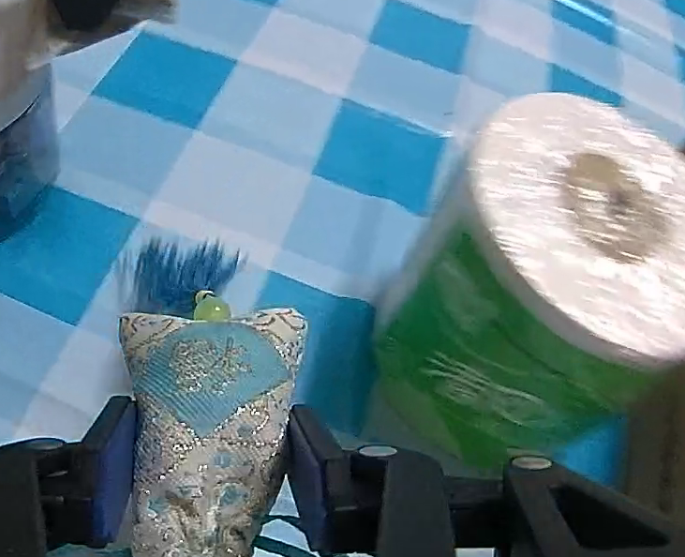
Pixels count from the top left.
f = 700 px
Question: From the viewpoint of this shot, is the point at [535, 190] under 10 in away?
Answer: yes

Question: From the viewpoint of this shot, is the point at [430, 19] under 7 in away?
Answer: no

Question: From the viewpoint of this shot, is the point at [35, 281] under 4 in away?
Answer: no

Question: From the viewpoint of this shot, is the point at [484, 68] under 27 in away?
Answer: yes

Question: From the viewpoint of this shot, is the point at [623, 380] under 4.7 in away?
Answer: no

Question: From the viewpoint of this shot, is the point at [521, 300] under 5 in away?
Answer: no

